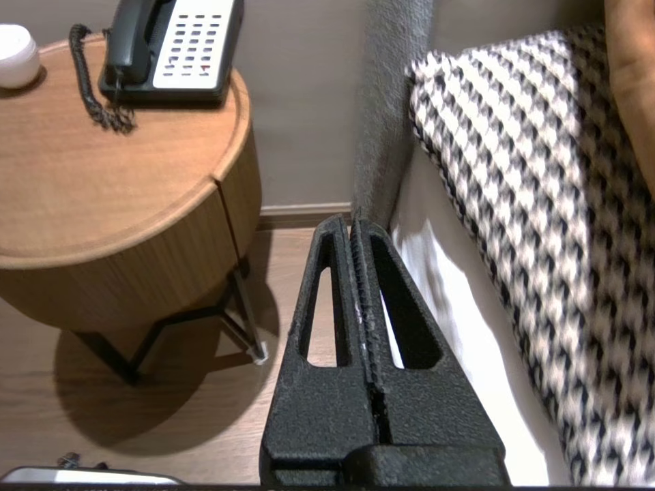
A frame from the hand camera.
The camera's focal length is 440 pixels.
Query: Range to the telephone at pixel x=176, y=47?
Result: 527 mm
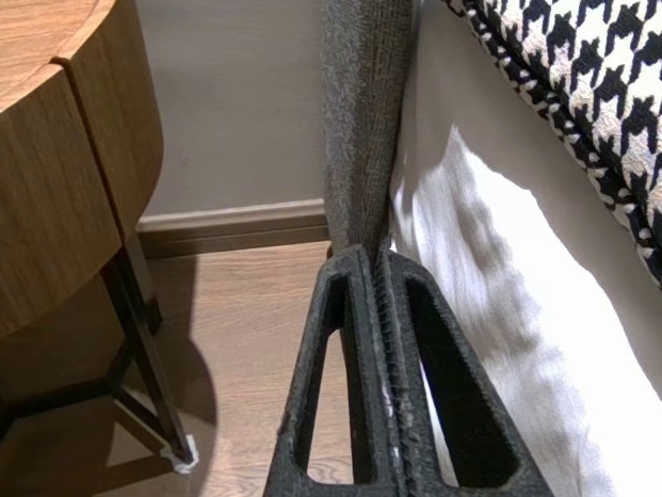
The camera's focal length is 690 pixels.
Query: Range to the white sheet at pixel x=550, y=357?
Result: 293 mm
